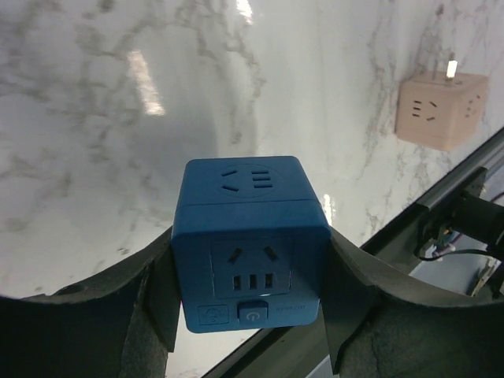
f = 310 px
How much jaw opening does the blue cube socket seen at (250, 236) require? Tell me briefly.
Close to 5.7cm.
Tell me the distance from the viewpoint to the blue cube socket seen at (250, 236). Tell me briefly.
Roughly 10.9cm.
